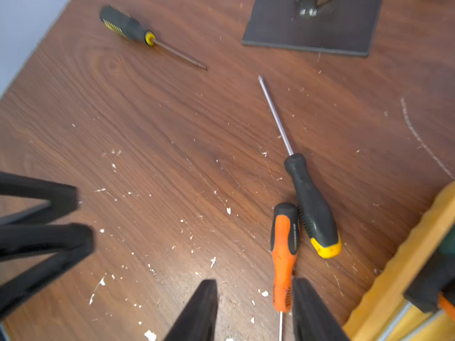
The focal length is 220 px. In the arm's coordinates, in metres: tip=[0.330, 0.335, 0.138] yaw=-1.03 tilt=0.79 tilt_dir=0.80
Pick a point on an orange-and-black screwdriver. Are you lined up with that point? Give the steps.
Orange-and-black screwdriver: at (283, 258)
Spot straight below the gripper: (274, 267)
Offset right in the picture: about 0.008 m
Offset up in the picture: about 0.007 m
Picture right, in the arm's axes = (cos(yaw), sin(yaw)) = (cos(-1.03), sin(-1.03)) = (0.515, -0.857)
Picture up, in the arm's axes = (-sin(yaw), cos(yaw)) = (0.857, 0.515)
Move = offset right * picture right + offset up * picture up = 0.008 * (0.515, -0.857) + 0.007 * (0.857, 0.515) = (0.010, -0.003) m
Goal = tip + move = (0.330, 0.335) + (0.010, -0.003) = (0.340, 0.332) m
Distance to move = sqrt(0.010^2 + (-0.003)^2) = 0.010 m
Lined up (within 0.02 m)? 0.010 < 0.02, so yes
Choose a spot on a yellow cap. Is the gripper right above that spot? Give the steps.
Yellow cap: at (330, 251)
Spot straight below the gripper: (274, 267)
Offset right in the picture: about 0.045 m
Offset up in the picture: about 0.014 m
Picture right, in the arm's axes = (cos(yaw), sin(yaw)) = (cos(-1.03), sin(-1.03)) = (0.515, -0.857)
Picture up, in the arm's axes = (-sin(yaw), cos(yaw)) = (0.857, 0.515)
Move = offset right * picture right + offset up * picture up = 0.045 * (0.515, -0.857) + 0.014 * (0.857, 0.515) = (0.035, -0.031) m
Goal = tip + move = (0.330, 0.335) + (0.035, -0.031) = (0.365, 0.304) m
Distance to move = sqrt(0.035^2 + (-0.031)^2) = 0.047 m
Lined up (within 0.02 m)? 0.047 >= 0.02, so no
